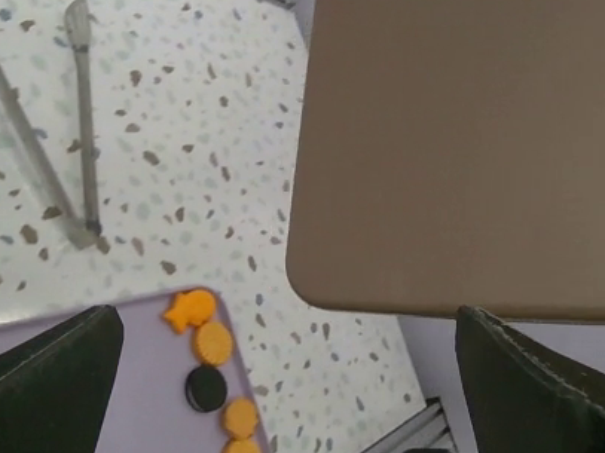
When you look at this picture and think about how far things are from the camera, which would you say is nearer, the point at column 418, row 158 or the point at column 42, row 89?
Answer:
The point at column 418, row 158.
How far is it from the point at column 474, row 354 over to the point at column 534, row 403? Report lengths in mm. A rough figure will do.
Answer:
33 mm.
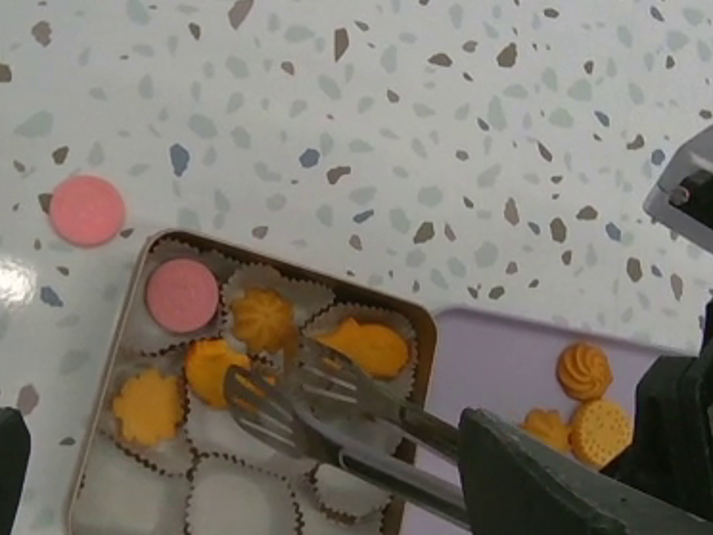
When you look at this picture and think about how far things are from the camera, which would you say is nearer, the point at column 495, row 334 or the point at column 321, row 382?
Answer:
The point at column 321, row 382.
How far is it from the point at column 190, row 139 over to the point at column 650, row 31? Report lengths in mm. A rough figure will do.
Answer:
404 mm.
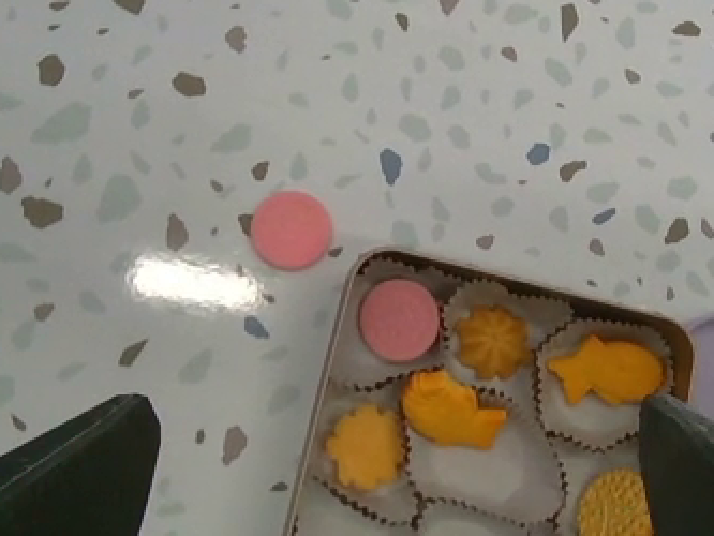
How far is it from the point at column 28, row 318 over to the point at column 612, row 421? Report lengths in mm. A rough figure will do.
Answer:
318 mm.
